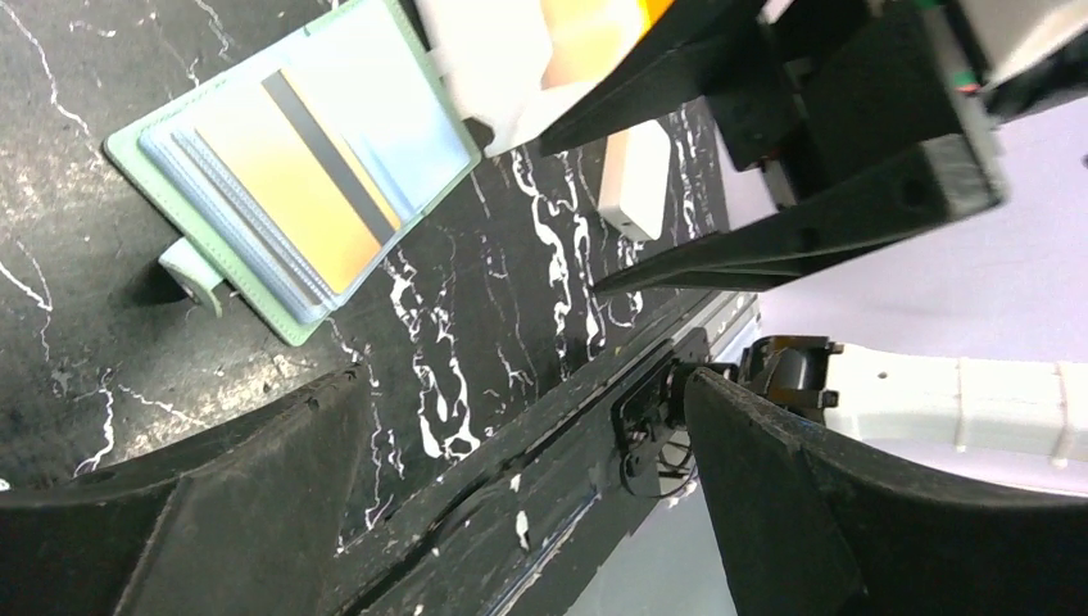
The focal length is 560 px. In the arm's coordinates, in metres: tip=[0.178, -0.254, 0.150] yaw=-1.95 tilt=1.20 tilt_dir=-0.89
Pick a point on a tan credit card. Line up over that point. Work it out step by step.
Tan credit card: pixel (293, 163)
Where the gripper would land: (267, 369)
Gap right in the picture ≈ -0.001 m
Gap up in the picture ≈ 0.087 m
Picture right, in the arm's axes = (cos(yaw), sin(yaw)) = (cos(-1.95), sin(-1.95)) = (-0.370, -0.929)
Picture up, in the arm's axes = (-sin(yaw), cos(yaw)) = (0.929, -0.370)
Move = gap right * picture right + gap up * picture up = -0.001 * (-0.370, -0.929) + 0.087 * (0.929, -0.370) = (0.081, -0.031) m
New position = tip + move = (0.178, -0.254) + (0.081, -0.031) = (0.259, -0.285) m
Length of the move = sqrt(0.081^2 + (-0.031)^2) = 0.087 m
Lined up already (within 0.02 m)? 0.087 >= 0.02, so no
